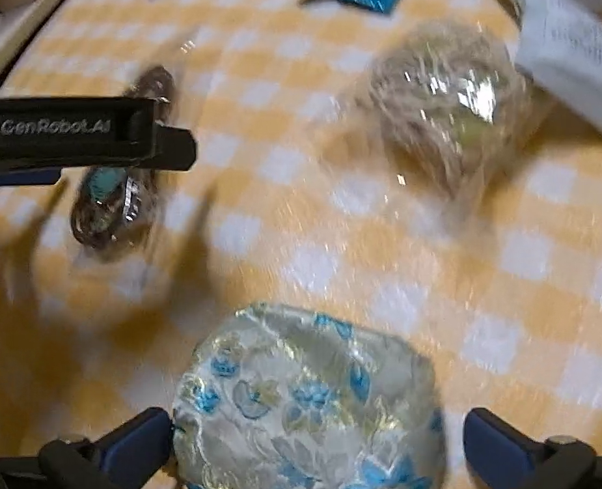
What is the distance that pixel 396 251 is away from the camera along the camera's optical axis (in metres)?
0.198

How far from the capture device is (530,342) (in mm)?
165

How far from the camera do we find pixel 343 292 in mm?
196

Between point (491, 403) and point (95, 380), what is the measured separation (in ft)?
0.571

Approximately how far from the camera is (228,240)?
22.3cm

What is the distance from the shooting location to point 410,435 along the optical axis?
115 mm

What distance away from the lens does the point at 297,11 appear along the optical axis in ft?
0.953

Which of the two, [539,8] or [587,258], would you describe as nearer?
[587,258]

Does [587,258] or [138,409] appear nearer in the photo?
[587,258]

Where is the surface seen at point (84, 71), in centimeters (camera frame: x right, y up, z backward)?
(-16.7, 13.7, -33.4)

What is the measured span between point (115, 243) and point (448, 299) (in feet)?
0.538

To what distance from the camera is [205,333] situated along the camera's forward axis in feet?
0.668

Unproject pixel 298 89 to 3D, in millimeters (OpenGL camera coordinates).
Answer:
(-2, 85, -256)

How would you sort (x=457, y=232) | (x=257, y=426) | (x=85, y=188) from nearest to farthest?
(x=257, y=426) < (x=457, y=232) < (x=85, y=188)

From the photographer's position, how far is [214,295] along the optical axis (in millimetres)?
211

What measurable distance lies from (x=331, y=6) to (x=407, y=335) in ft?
0.709

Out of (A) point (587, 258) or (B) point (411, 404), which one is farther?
(A) point (587, 258)

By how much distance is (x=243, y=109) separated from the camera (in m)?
0.260

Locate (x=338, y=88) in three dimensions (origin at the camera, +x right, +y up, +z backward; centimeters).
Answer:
(1.9, 8.3, -24.9)

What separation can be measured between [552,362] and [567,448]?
0.089m

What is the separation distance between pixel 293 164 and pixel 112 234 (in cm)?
9.6

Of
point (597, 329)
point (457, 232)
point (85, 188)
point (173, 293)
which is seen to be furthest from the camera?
point (85, 188)

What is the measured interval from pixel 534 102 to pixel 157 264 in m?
0.188
